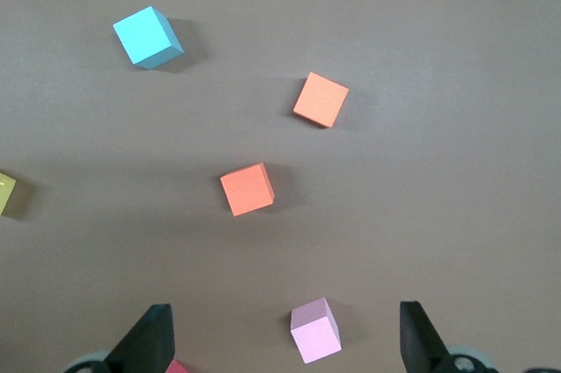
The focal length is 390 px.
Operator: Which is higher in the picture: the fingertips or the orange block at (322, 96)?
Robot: the orange block at (322, 96)
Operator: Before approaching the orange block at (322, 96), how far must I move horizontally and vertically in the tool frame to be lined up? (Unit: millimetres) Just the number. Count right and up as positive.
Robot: 29, 114
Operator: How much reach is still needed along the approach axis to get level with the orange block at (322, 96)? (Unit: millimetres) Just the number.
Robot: 390
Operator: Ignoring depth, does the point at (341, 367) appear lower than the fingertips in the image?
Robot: yes
